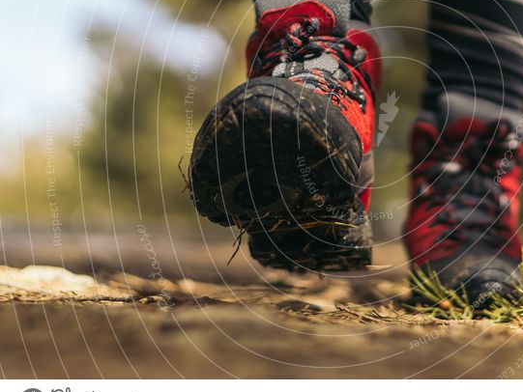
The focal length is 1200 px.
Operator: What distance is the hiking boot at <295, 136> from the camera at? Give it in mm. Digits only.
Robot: 758
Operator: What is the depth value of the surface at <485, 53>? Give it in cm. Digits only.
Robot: 96.8
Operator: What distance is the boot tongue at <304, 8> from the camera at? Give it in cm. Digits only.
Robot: 85.7
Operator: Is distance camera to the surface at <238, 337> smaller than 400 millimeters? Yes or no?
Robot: no
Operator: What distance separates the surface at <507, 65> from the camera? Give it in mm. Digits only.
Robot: 972
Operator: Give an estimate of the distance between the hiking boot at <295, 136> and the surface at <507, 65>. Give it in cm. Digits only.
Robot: 27.0
